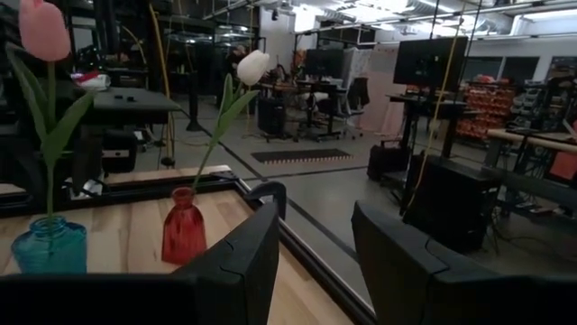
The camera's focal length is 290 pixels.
What is the distance between the spot at pixel 393,100 and the spot at pixel 322,202, measured point to point?
Options: 0.76 m | 0.46 m | 2.05 m | 1.25 m
-> 1.25 m
What is the distance between the spot at pixel 272,227 and the spot at pixel 312,239, measured point to point?
Options: 2.06 m | 4.09 m
-> 2.06 m
What is the distance between the spot at pixel 187,122 and the spot at pixel 528,37, measured point to point?
Options: 2.02 m | 5.61 m | 3.37 m | 1.21 m
-> 5.61 m
Could you estimate how much farther the spot at pixel 312,239 is from the camera than the spot at pixel 272,227?
Options: 1.99 m | 3.01 m
-> 1.99 m
How far is the spot at pixel 393,100 from me, looking through this camera?
Options: 1.75 m | 2.90 m | 1.05 m
-> 2.90 m
The spot at pixel 531,18 and the spot at pixel 322,202: which of them is farther from the lens?
Options: the spot at pixel 322,202 | the spot at pixel 531,18
-> the spot at pixel 531,18
